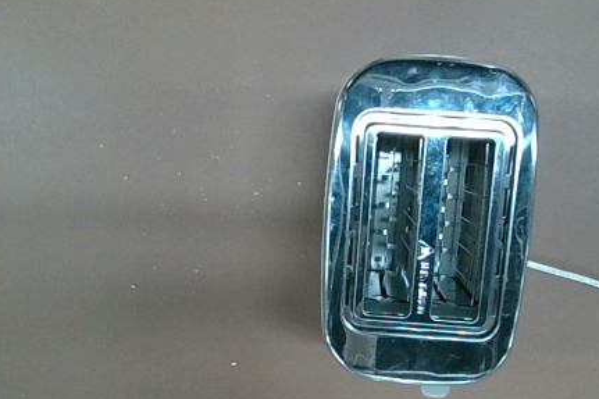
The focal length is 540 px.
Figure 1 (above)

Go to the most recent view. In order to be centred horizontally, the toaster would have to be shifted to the left.
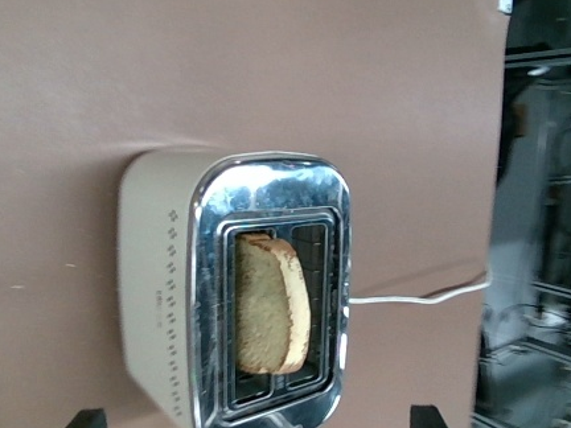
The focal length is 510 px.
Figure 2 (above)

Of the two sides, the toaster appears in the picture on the left.
